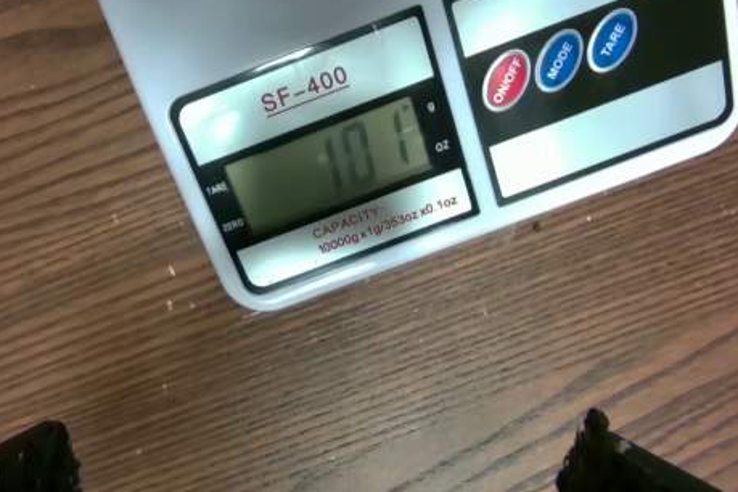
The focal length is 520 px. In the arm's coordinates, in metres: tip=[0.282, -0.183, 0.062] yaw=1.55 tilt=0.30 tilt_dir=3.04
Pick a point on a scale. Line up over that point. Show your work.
Scale: at (283, 28)
Where the gripper would land: (324, 341)
Offset right in the picture ≈ -0.011 m
Offset up in the picture ≈ 0.087 m
Picture right, in the arm's axes = (cos(yaw), sin(yaw)) = (cos(1.55), sin(1.55)) = (0.021, 1.000)
Picture up, in the arm's axes = (-sin(yaw), cos(yaw)) = (-1.000, 0.021)
Move = offset right * picture right + offset up * picture up = -0.011 * (0.021, 1.000) + 0.087 * (-1.000, 0.021) = (-0.087, -0.009) m
Target = tip + move = (0.282, -0.183) + (-0.087, -0.009) = (0.195, -0.192) m
Distance to move = sqrt((-0.087)^2 + (-0.009)^2) = 0.087 m
Lined up before moving (within 0.02 m)? 0.087 >= 0.02, so no
